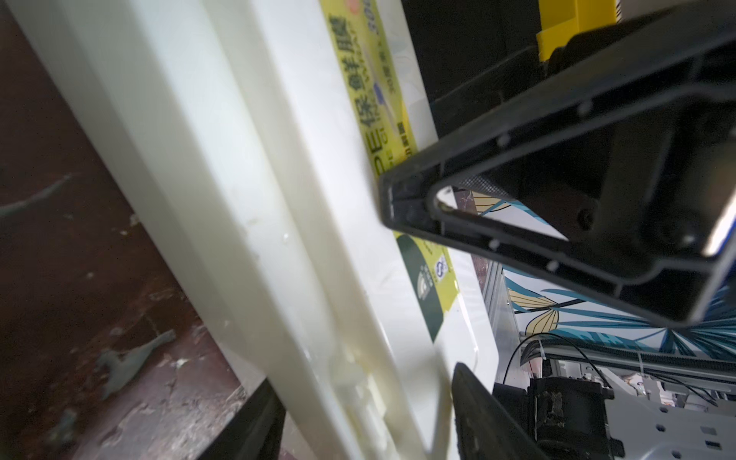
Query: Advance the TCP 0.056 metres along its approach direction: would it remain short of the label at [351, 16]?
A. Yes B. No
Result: B.
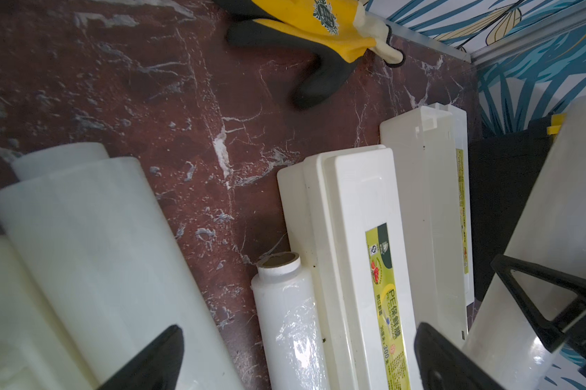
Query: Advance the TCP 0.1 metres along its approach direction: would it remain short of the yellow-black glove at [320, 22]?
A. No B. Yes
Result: B.
